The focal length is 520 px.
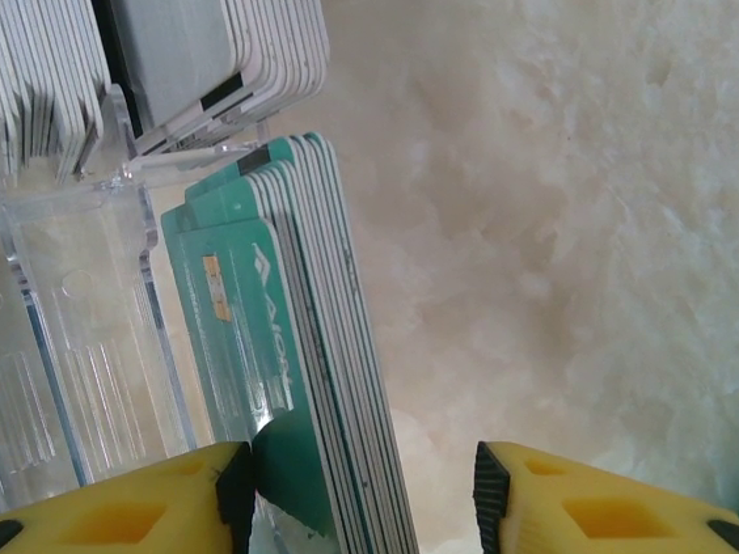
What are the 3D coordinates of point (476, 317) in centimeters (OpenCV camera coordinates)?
(4.6, 1.7, 22.2)

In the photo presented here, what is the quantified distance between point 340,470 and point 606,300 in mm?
211

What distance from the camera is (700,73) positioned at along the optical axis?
10.60 inches

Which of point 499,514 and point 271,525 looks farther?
point 271,525

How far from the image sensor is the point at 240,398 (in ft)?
0.327

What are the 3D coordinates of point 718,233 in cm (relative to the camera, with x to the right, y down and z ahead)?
(19.0, -2.4, 28.0)

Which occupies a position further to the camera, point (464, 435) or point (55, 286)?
point (464, 435)

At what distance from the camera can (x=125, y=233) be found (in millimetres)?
167

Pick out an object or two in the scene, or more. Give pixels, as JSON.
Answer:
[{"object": "clear tray", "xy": [62, 332]}]

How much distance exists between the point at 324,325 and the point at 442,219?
148 mm

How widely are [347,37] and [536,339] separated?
5.99 inches

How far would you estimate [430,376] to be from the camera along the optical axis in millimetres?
215

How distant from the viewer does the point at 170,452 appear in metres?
0.176

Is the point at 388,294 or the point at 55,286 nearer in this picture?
the point at 55,286

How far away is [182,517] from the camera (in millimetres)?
64

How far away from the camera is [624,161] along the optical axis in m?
0.251

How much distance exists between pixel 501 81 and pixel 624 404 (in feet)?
0.553

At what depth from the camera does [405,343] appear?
0.210 metres
